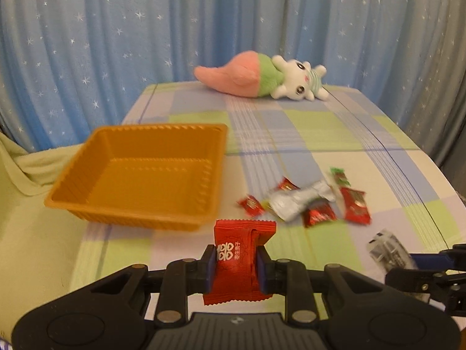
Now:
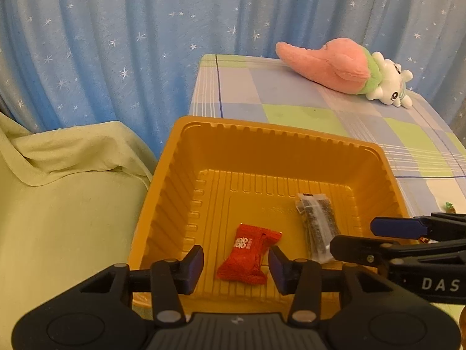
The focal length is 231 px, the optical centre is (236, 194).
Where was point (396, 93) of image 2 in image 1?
[301, 88]
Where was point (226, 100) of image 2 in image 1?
[145, 116]
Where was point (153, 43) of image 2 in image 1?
[114, 79]
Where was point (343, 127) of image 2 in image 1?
[230, 122]
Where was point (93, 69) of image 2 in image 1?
[74, 101]
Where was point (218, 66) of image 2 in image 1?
[154, 92]
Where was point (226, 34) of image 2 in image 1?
[165, 66]
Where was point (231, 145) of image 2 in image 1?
[124, 140]
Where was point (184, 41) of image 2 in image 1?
[136, 76]
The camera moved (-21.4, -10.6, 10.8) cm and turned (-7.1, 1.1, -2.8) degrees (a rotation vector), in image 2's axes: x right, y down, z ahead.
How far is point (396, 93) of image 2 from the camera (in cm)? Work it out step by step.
Same point in image 1: (301, 88)
Lens distortion: too large to triangulate
Depth by eye ≈ 43.5 cm
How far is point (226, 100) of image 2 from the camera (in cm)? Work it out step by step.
Same point in image 1: (145, 116)
Lens distortion: too large to triangulate
Depth by eye ≈ 39.7 cm
